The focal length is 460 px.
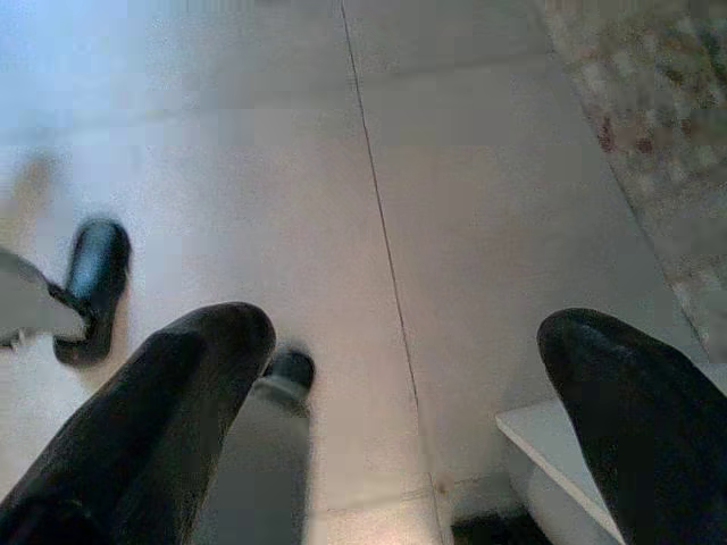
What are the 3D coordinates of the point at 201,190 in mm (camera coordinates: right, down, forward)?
(-209, -100, 591)

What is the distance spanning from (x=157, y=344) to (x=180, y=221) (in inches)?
22.10

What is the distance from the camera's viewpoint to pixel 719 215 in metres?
0.648

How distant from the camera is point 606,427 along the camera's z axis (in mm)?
79

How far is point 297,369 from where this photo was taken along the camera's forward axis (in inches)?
22.71

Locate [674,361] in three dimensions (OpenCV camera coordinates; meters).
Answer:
(0.048, 0.015, 0.070)

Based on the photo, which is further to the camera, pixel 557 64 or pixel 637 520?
pixel 557 64

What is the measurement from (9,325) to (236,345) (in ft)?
1.582

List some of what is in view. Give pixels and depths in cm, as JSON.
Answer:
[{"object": "pale tiled floor", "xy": [454, 204], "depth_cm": 60.6}]

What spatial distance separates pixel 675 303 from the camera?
0.655 m

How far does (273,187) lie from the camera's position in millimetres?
594

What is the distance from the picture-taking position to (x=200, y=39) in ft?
1.916

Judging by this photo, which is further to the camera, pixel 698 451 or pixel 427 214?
pixel 427 214

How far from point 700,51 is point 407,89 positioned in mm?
412

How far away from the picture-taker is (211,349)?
0.255 ft

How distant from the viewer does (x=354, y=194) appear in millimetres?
598

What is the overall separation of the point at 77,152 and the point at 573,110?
0.658 metres

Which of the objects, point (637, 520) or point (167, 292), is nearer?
point (637, 520)
